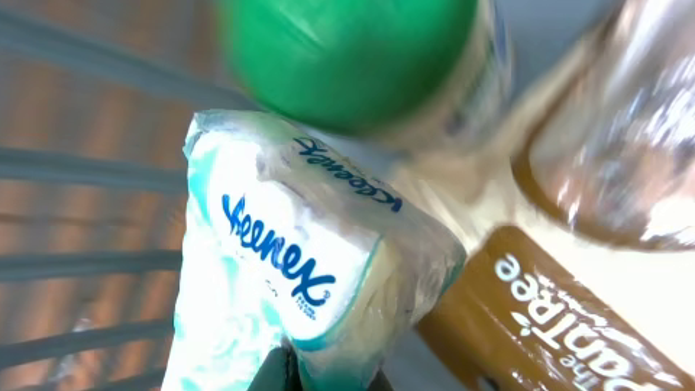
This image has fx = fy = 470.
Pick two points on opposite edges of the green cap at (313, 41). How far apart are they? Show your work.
Physical span ≈ 6.7 cm
Edge pixels: (225, 41), (466, 41)
Span in the image = 466 - 225 = 241 px
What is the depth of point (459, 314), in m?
0.168
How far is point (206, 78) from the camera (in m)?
0.163
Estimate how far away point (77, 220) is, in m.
0.158
